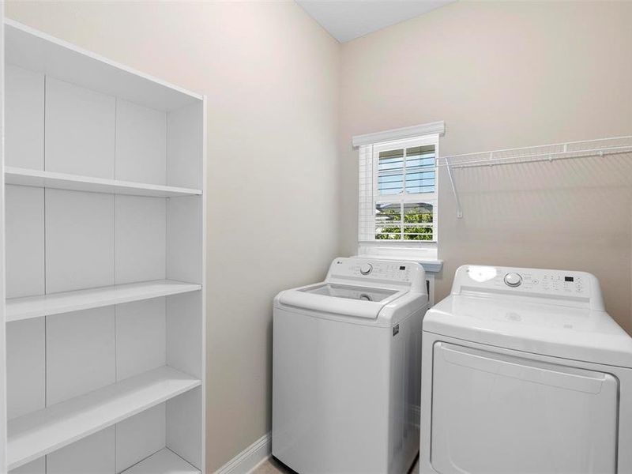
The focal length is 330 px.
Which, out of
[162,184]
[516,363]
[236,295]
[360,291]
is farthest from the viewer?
[360,291]

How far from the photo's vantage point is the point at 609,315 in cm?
151

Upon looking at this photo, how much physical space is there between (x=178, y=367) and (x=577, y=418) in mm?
1465

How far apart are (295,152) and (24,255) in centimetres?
142

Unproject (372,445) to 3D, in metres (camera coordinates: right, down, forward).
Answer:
(0.25, 0.93, 1.47)

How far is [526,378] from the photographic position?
1.14 metres

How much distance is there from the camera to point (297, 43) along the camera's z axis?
2.10 m

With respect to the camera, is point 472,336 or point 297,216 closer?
point 472,336

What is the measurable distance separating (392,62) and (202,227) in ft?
6.00

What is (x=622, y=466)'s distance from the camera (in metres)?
1.00

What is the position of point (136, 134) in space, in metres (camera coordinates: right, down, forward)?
(-0.70, -0.40, 1.33)

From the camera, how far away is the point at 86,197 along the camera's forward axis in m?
1.21

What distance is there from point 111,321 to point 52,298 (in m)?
0.26

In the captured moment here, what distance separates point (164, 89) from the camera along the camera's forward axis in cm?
117

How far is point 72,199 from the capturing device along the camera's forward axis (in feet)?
3.88

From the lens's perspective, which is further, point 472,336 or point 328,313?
point 328,313

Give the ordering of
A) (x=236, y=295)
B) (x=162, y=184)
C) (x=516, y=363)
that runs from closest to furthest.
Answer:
(x=516, y=363), (x=162, y=184), (x=236, y=295)

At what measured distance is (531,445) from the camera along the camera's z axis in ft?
3.72

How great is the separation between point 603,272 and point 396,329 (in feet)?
3.70

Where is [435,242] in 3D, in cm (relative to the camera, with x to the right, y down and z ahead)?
(79, 4, 215)

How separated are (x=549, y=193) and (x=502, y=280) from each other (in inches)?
21.8

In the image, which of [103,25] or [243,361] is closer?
[103,25]

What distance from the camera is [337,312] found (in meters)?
1.55
